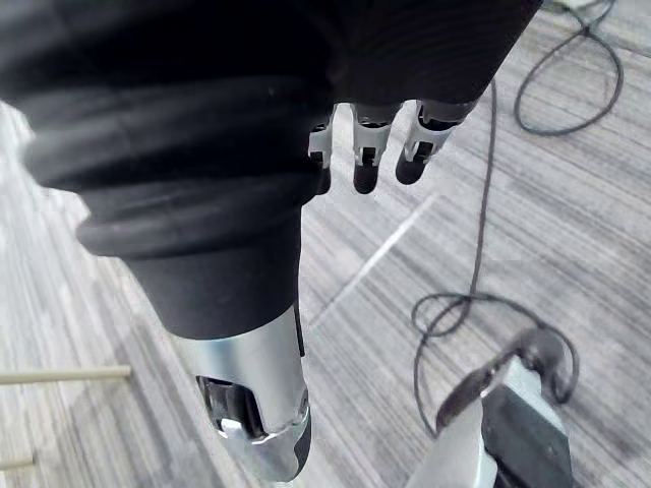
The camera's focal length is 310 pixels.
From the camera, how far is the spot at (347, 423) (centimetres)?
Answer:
48.7
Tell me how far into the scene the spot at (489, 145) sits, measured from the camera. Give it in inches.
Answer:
19.3
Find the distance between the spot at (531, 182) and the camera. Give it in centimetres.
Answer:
45.1
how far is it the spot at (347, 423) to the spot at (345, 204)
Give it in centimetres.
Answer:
37.9
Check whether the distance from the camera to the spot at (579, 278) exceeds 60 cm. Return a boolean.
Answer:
false
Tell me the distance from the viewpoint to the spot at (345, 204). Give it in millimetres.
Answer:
591
